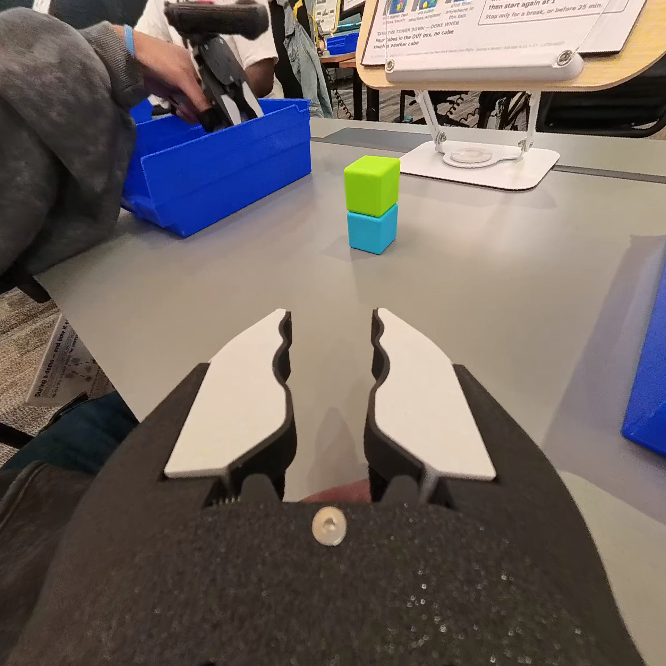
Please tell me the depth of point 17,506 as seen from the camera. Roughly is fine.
Approximately 0.26 metres.
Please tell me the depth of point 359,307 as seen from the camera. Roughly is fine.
Approximately 0.26 metres.
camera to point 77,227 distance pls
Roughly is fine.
Approximately 0.36 metres.
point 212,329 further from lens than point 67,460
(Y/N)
N.
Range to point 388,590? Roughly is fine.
Approximately 0.04 metres.
